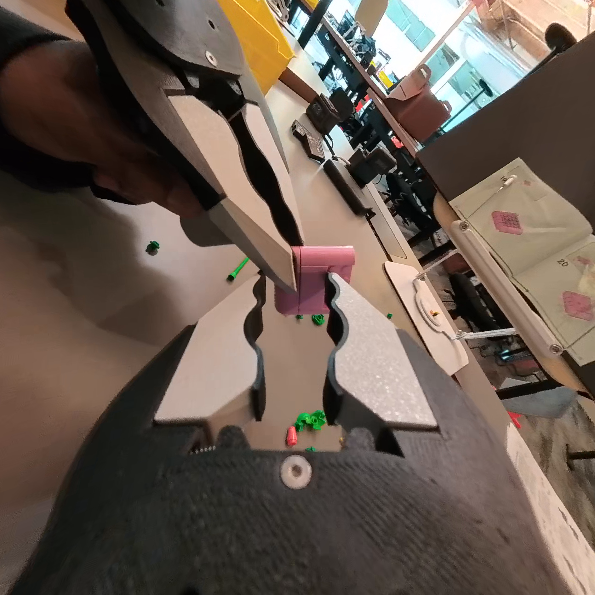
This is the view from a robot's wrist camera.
Operator: Could you estimate how far point (x=23, y=160) is from the camera? Give it in millimeters.
Robot: 146 mm
Operator: the depth at point (x=534, y=365)? Give it in millimeters.
Robot: 3372 mm
Operator: how far away is point (x=98, y=225) from the camera in this shot
Give it in millimeters.
Robot: 181 mm
